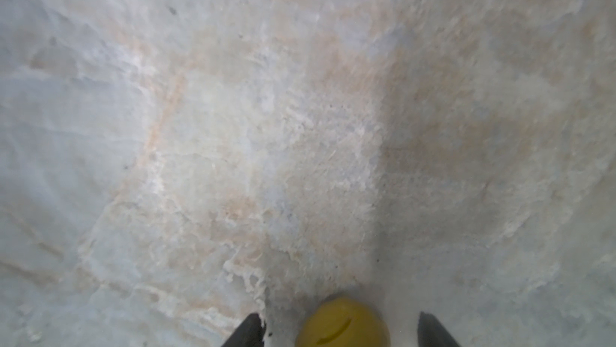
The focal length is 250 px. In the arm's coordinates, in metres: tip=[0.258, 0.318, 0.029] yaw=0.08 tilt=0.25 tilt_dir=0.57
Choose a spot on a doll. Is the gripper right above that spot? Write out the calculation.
Doll: at (343, 339)
Going straight down, the gripper lands at: (337, 327)
Gap right in the picture ≈ -0.001 m
Gap up in the picture ≈ 0.006 m, ignoring height (the point only appears below the landing spot because of the viewpoint)
Picture right, in the arm's axes = (cos(yaw), sin(yaw)) = (cos(0.08), sin(0.08)) = (0.997, 0.080)
Picture up, in the arm's axes = (-sin(yaw), cos(yaw)) = (-0.080, 0.997)
Move = gap right × picture right + gap up × picture up = -0.001 × (0.997, 0.080) + 0.006 × (-0.080, 0.997) = (-0.001, 0.006) m
Target = tip + move = (0.258, 0.318) + (-0.001, 0.006) = (0.257, 0.324) m
Distance to move = √((-0.001)² + 0.006²) = 0.006 m
Lined up (within 0.02 m)? 0.006 < 0.02, so yes
